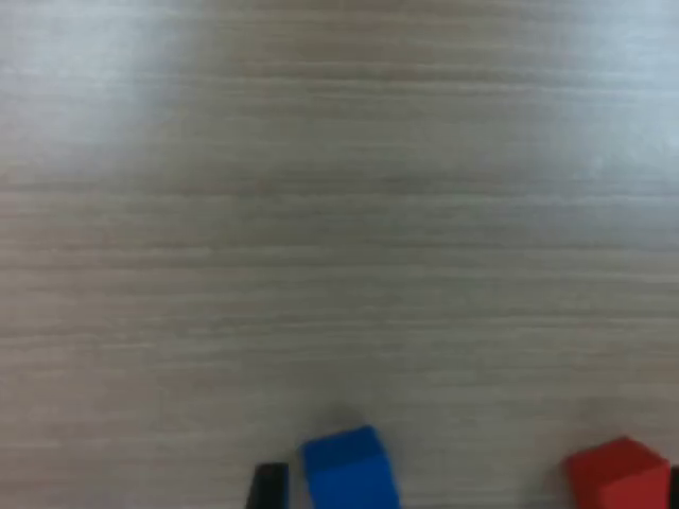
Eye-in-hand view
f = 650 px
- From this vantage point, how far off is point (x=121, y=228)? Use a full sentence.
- Point (x=121, y=228) appears at a camera distance of 20.7cm.
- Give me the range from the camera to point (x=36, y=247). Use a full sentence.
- Seen from the camera, point (x=36, y=247) lies at a depth of 20.5cm.
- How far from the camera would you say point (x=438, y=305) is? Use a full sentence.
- In camera coordinates, point (x=438, y=305) has a depth of 22.0cm.
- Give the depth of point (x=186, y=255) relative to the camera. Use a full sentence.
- Relative to the camera, point (x=186, y=255) sits at a depth of 20.9cm.
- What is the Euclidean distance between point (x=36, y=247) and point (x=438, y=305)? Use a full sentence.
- The straight-line distance between point (x=36, y=247) and point (x=438, y=305) is 13.1cm.
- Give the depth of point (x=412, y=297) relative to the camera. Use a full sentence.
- The scene depth at point (x=412, y=297) is 21.8cm.
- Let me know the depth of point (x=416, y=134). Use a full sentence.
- Looking through the camera, point (x=416, y=134) is about 21.5cm away.
